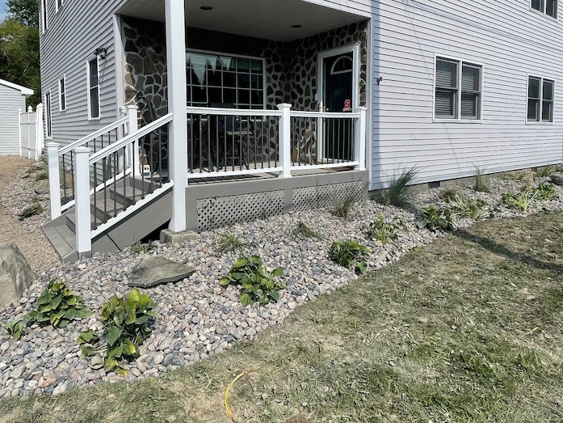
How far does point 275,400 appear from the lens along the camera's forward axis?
97.8 inches

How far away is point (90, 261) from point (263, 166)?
10.2 feet

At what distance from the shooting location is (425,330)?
128 inches

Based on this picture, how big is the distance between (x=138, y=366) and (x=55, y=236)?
10.2 feet

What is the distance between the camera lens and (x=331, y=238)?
16.7 feet

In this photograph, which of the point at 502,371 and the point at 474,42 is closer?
the point at 502,371

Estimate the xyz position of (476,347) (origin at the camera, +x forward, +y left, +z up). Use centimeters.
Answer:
(302, -136, -92)

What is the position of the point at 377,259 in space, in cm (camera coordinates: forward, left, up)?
(471, -108, -50)

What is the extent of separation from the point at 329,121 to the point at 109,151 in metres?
4.21

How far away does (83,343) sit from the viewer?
9.50 feet

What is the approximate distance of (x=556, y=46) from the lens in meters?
11.4

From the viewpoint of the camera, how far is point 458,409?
2.40 metres

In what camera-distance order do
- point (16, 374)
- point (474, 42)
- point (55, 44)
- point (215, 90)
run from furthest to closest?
point (55, 44), point (474, 42), point (215, 90), point (16, 374)

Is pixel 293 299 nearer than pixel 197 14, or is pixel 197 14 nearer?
pixel 293 299

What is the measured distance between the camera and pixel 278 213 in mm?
5677

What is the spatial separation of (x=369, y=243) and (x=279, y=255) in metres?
1.27

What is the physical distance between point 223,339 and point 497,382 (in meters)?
1.81

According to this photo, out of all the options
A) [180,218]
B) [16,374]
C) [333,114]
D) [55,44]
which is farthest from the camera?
[55,44]

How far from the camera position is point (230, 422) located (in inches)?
91.2

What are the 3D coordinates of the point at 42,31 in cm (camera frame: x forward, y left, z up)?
(1232, 795, 600)

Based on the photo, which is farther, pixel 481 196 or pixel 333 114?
pixel 481 196

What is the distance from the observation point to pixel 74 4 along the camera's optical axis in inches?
317

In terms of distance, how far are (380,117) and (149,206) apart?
170 inches
